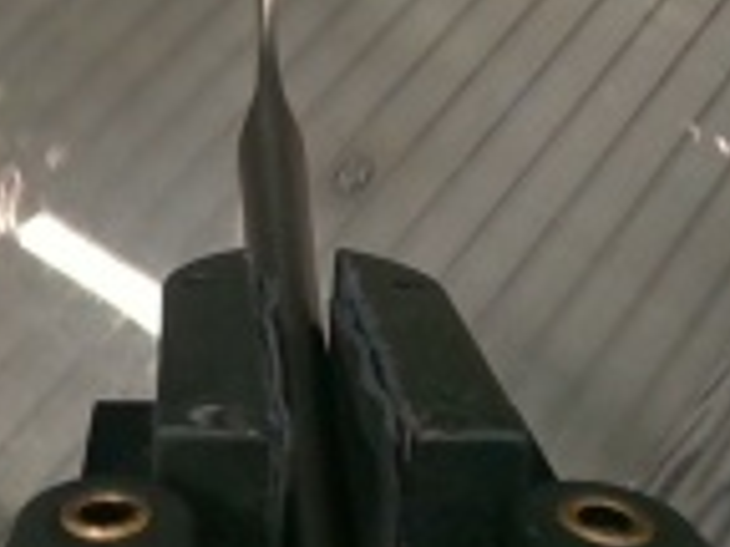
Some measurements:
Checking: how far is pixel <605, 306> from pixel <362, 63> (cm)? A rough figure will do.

7 centimeters

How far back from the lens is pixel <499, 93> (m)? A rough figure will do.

0.23 meters

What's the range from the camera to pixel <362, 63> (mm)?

227 millimeters

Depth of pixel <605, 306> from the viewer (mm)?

213 millimeters

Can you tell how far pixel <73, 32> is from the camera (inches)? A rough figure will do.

9 inches

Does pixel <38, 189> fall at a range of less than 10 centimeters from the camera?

No

